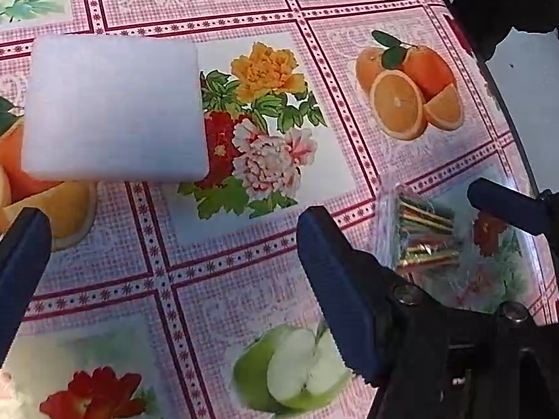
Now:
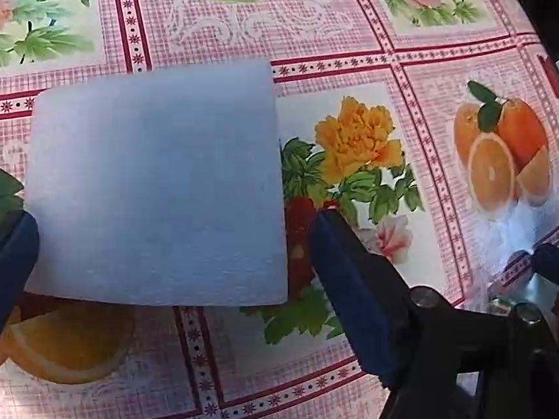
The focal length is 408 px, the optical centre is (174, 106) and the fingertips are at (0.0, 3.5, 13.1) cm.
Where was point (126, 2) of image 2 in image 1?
out of view
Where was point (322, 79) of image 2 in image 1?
[237, 30]
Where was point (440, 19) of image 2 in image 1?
out of view
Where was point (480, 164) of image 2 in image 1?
[384, 94]
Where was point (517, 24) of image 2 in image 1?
out of view
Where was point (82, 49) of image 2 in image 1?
[56, 11]
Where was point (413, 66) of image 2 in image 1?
[317, 20]
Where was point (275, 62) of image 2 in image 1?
[199, 18]
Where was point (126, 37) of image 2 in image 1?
[88, 2]
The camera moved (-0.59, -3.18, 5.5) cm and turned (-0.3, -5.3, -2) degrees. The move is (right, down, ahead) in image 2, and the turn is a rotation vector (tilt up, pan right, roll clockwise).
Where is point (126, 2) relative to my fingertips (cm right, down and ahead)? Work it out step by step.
Same point in image 1: out of view, so can't triangulate
Depth ≈ 17.2 cm
Right of the camera = (x - centre x) · depth / focal length = (126 - 174) · 17.2 / 408 = -2.0 cm
Down from the camera = (y - centre y) · depth / focal length = (2 - 106) · 17.2 / 408 = -4.4 cm
Offset = (right, down, depth) - fingertips = (-2.0, -4.4, 17.2) - (0.0, 3.5, 13.1) = (-2.0, -7.9, 4.1) cm
Is that point where the fingertips would close? no
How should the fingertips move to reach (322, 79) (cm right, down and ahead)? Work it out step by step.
Same point in image 1: (237, 30)
Lens distortion: small
Without the rotation = (237, 30) rotated by (0.3, 5.3, 2) degrees = (279, 29)
Shift in y = 29 - 79 = -50 px
Pixels from centre = 29 - 106 = -77 px
Depth = (focal length · move down - pixels from centre · move ahead) / shift = (408 · (-3.18) - (-77) · 5.5) / (-50) = (-1297.44 - (-423.5)) / (-50) = -873.94 / (-50) = 17.5 cm
Right of the camera ≈ 6.6 cm
Down from the camera ≈ -1.2 cm
Offset = (right, down, depth) - fingertips = (6.6, -1.2, 17.5) - (0.0, 3.5, 13.1) = (6.6, -4.7, 4.4) cm
Is that point where the fingertips would close? no
